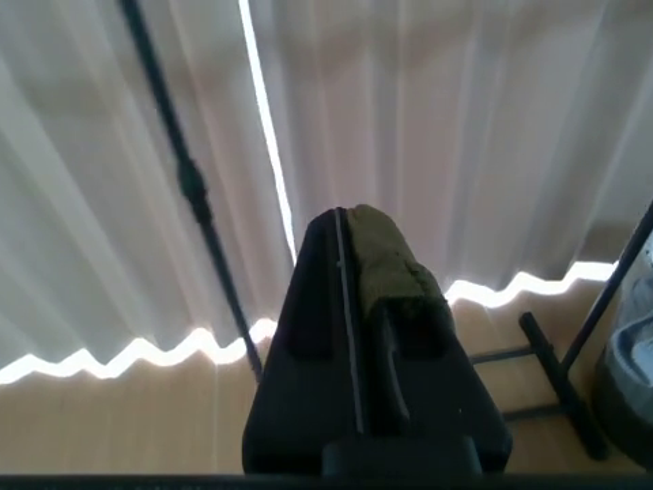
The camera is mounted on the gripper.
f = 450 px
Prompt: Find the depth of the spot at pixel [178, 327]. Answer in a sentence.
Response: Relative to the camera, the spot at pixel [178, 327] sits at a depth of 1128 millimeters.

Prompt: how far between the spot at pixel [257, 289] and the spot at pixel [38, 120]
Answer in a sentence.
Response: Measured point to point, the spot at pixel [257, 289] and the spot at pixel [38, 120] are 576 millimeters apart.

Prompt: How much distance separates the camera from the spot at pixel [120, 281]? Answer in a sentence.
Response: From the viewpoint of this photo, the spot at pixel [120, 281] is 978 millimeters away.

